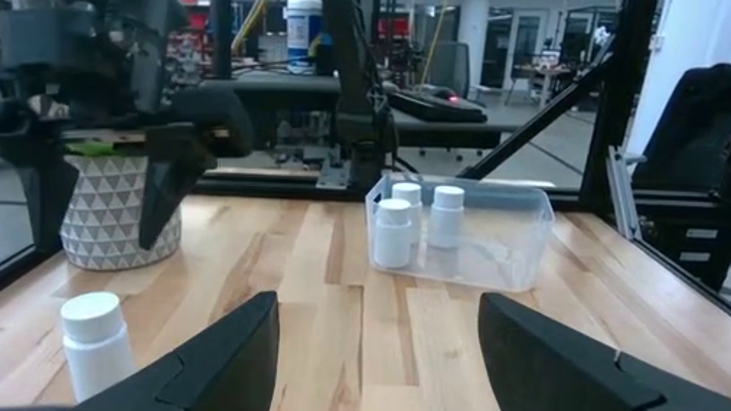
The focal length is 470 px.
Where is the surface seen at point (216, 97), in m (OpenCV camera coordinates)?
(-0.096, -0.069, 0.298)

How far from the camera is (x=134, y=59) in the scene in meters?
0.293

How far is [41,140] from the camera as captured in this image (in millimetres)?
296

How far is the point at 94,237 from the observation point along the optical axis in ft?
1.614

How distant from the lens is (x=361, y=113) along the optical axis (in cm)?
70.3

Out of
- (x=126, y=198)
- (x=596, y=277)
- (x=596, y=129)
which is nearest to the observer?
(x=126, y=198)

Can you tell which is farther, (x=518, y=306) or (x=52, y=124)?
(x=52, y=124)

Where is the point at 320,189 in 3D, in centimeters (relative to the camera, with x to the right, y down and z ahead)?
(-7.7, -2.6, 79.3)

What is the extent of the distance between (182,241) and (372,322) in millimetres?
298

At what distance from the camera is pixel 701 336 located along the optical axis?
0.462 m

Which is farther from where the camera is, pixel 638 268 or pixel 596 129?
pixel 596 129

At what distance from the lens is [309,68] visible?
150.8 centimetres

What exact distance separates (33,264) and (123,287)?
0.125 metres

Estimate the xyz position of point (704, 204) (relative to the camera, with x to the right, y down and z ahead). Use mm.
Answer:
(575, -1, 824)

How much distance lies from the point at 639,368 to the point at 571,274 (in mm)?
546

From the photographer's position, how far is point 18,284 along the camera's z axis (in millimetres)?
469

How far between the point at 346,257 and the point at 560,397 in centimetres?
51.5

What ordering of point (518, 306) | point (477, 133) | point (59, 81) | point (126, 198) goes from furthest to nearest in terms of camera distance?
point (477, 133) → point (126, 198) → point (59, 81) → point (518, 306)

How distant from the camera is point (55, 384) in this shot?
1.112 feet

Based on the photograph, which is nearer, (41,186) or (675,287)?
(41,186)

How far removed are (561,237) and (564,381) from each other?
66.7 centimetres

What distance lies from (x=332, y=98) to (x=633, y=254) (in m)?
0.768

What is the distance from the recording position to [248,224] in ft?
2.216
